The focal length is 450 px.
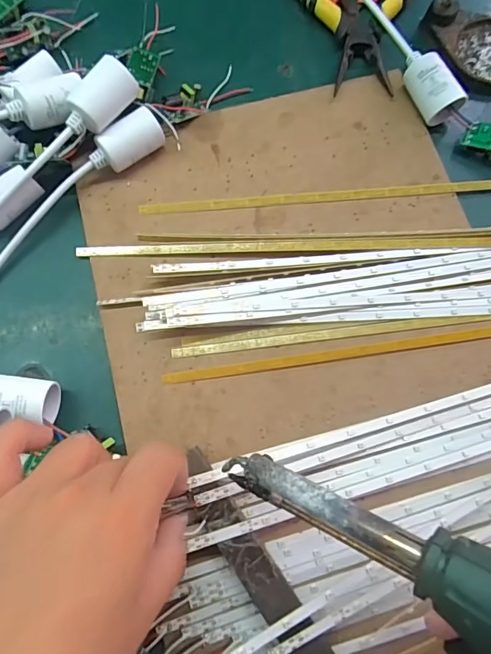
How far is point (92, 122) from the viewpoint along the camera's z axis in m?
0.29

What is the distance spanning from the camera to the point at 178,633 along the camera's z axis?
0.814 feet

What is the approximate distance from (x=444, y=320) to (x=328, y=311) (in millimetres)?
78

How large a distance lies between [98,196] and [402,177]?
220 millimetres

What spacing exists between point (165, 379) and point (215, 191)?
5.47 inches

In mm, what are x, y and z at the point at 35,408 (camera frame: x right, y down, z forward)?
(-122, 47, 261)

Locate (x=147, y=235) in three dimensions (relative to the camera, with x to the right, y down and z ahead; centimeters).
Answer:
(-6.8, -6.3, 31.2)

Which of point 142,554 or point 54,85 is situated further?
point 54,85

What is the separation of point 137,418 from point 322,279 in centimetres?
15.0

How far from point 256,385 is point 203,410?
37 millimetres

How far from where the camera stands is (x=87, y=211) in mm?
318

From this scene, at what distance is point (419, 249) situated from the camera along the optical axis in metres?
0.30

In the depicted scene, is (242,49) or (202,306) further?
(242,49)

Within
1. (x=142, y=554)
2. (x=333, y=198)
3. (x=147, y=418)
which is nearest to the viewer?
(x=142, y=554)

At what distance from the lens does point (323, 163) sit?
0.33 meters

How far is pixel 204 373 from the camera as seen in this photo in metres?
0.29

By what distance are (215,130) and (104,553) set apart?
0.29 metres

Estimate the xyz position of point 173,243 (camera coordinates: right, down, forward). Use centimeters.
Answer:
(-5.0, -5.8, 31.0)

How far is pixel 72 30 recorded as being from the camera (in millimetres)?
357

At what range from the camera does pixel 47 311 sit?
302mm

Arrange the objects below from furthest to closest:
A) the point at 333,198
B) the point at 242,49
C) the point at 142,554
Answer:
the point at 242,49, the point at 333,198, the point at 142,554

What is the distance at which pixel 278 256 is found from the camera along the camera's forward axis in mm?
303
